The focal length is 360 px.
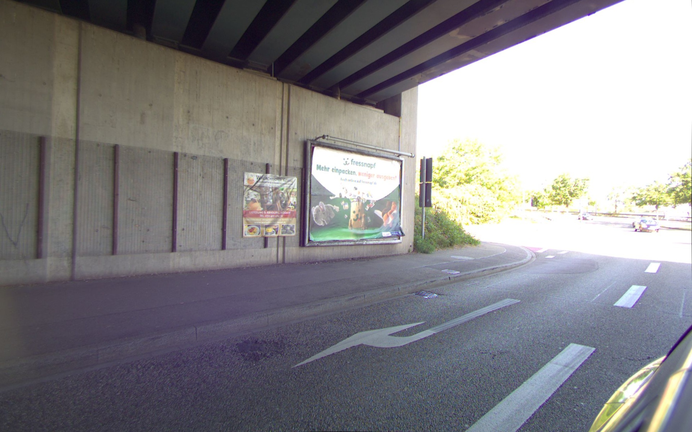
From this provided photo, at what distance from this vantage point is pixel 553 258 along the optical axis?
533 inches

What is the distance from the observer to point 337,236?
1009cm

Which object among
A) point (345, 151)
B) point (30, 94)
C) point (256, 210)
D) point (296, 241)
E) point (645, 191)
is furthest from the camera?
point (645, 191)

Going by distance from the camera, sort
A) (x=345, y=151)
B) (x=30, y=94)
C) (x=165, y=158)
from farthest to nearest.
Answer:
(x=345, y=151) → (x=165, y=158) → (x=30, y=94)

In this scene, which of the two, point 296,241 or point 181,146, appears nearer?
point 181,146

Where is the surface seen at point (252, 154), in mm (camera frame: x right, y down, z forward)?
(-2107, -1322, 8505)

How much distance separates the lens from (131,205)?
6.90 meters

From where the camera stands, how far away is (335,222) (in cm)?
1001

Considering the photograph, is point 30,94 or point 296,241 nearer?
point 30,94

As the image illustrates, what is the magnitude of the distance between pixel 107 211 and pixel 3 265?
5.36 ft

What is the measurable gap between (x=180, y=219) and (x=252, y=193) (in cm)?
171

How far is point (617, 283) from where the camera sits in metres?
8.19

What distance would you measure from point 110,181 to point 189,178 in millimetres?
1418

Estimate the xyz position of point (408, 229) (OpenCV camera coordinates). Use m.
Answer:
(2.31, 0.59, 12.26)

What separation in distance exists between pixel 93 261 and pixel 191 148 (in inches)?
109

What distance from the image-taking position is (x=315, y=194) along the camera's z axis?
959 centimetres

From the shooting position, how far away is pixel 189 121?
760 cm

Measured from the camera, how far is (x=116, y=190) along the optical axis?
6687mm

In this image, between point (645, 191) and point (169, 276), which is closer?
point (169, 276)

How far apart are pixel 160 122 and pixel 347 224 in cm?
533

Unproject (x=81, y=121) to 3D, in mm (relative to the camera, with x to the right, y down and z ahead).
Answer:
(-4646, -1563, 6392)

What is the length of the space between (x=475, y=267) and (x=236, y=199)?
6.45m

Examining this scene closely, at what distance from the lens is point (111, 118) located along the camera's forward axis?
6666 millimetres
